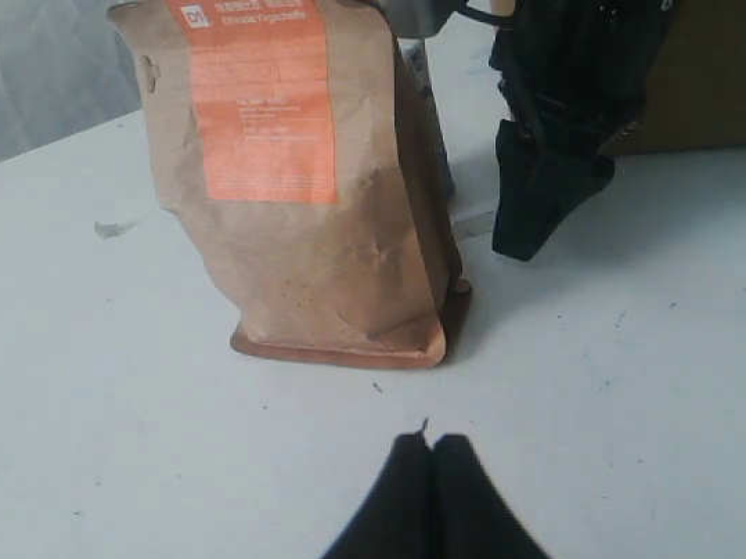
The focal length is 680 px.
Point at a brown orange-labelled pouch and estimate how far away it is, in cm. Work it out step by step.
Position in the image: (294, 162)
Opposite edges: (175, 212), (431, 143)
Size in the image = sqrt((431 - 175)^2 + (212 - 143)^2) = 265 px
True size: about 10.7 cm
Distance = focal length * true size / size in the image = 680 * 10.7 / 265 = 27.5 cm
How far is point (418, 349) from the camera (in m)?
0.32
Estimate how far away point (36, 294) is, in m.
0.45
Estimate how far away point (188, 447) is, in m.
0.32
